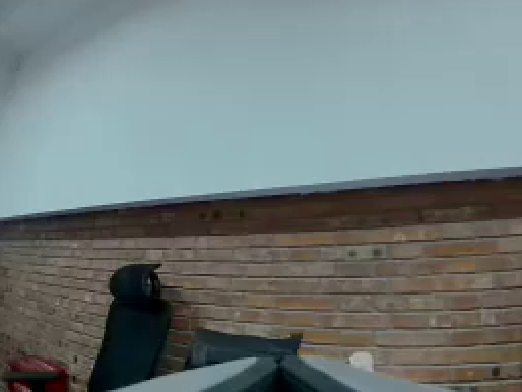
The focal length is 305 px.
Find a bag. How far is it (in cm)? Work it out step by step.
Pixel: (238, 350)
Edges: (189, 349), (300, 337)
Span in pixels = √((300 - 189)² + (349 - 337)²) = 112 px
Real span ≈ 30.6 cm
Distance from the camera = focal length × real span / span in pixels = 305 × 30.6 / 112 = 83.3 cm
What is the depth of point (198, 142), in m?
1.21
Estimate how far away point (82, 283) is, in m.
1.50
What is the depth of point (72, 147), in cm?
155.5
